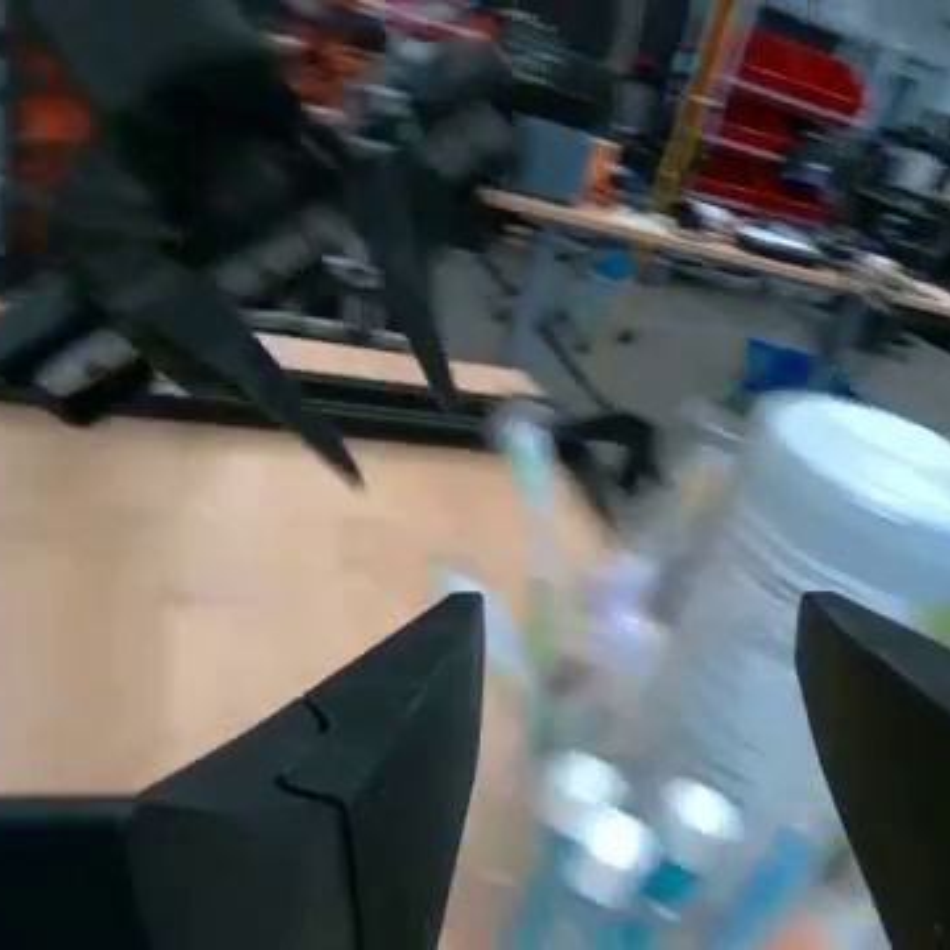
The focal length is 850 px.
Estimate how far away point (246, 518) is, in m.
0.532
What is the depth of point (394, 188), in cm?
25.2
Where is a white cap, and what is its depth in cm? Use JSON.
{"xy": [610, 861], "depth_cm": 27.3}
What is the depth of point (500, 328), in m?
3.357
